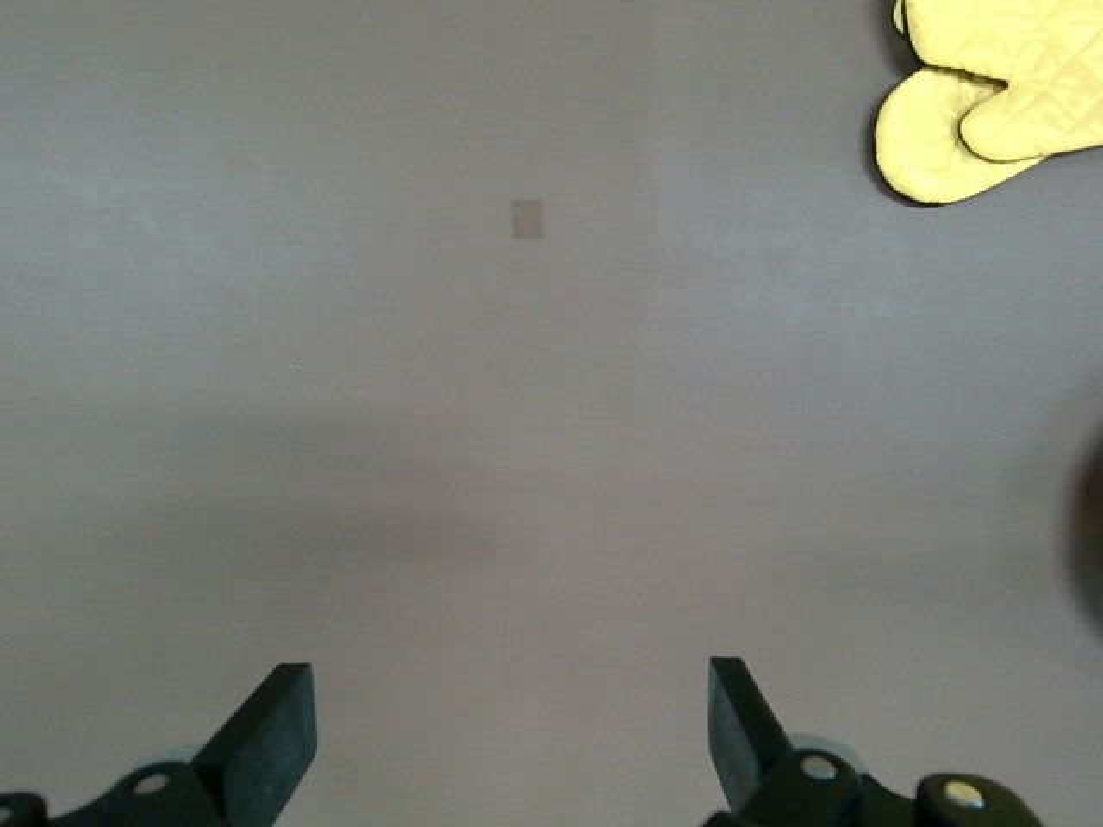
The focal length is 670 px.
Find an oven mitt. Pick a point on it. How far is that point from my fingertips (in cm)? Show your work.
Where the fingertips would meet: pixel (515, 673), depth ≈ 16.4 cm
Oven mitt: pixel (924, 162), depth ≈ 49.7 cm
Ahead = object depth − fingertip depth = 49.7 − 16.4 = 33.3 cm
Right of the fingertips ≈ 28.6 cm
Down from the fingertips ≈ -25.6 cm
Distance = √(ahead² + right² + down²) = √(33.3² + 28.6² + (-25.6)²) = 50.8 cm
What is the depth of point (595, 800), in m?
0.584
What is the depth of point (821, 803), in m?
0.096
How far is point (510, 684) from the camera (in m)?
0.570
